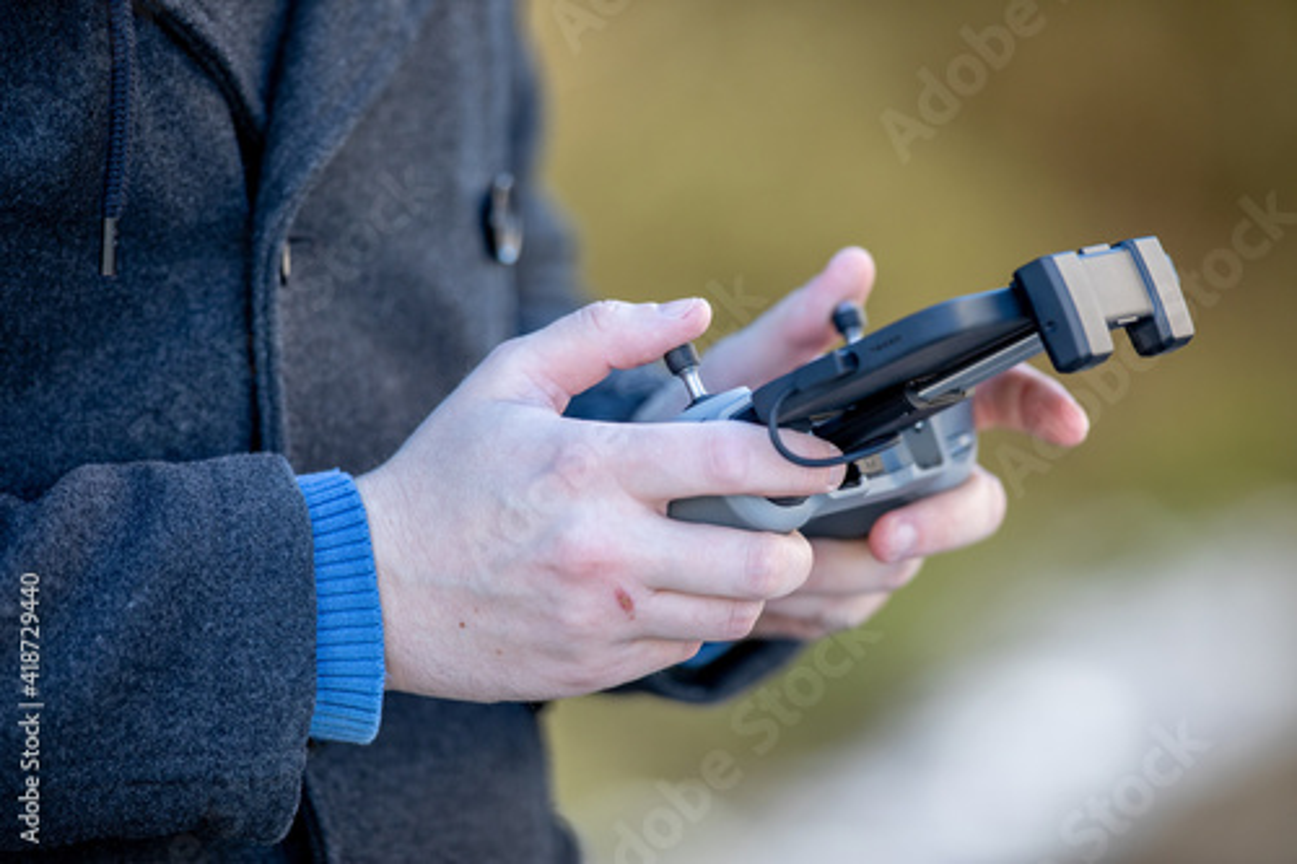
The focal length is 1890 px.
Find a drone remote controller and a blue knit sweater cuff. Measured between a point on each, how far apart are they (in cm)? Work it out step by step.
Drone remote controller: at (932, 382), depth ≈ 54.2 cm
Blue knit sweater cuff: at (346, 613), depth ≈ 55.7 cm
Gap in the image plane ≈ 18.3 cm
Depth gap = 55.7 − 54.2 = 1.5 cm
Distance = √(gap in the image plane² + depth gap²) = √(18.3² + 1.5²) = 18.4 cm
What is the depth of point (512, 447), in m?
0.542
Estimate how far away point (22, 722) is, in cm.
51.9
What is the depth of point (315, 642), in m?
0.547
